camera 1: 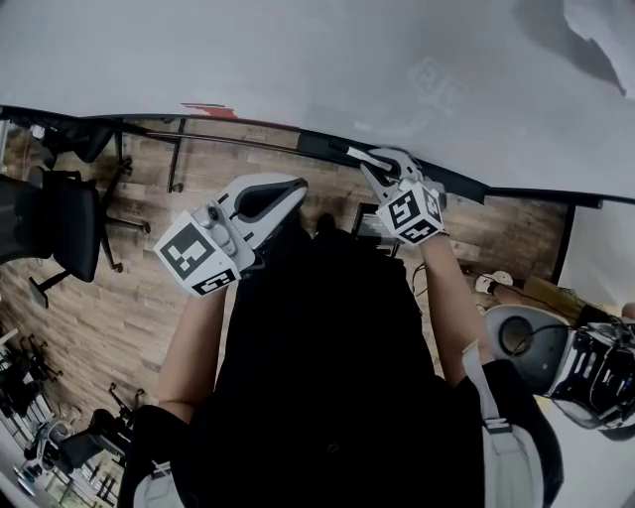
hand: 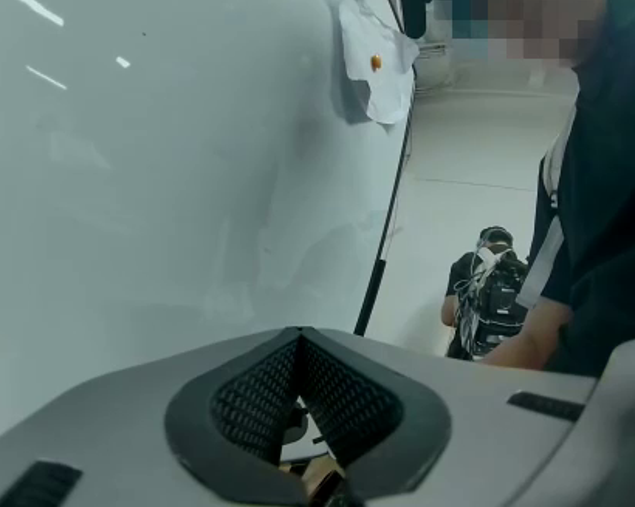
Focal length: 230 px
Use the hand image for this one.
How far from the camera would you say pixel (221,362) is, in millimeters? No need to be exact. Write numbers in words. Seventy-five millimetres.
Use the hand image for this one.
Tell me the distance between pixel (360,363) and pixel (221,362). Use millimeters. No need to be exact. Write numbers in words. Forty-seven millimetres.
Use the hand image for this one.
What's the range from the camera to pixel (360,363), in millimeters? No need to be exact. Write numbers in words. Eighty millimetres.
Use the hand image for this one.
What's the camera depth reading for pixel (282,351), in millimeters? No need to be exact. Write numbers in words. Ninety-six millimetres.
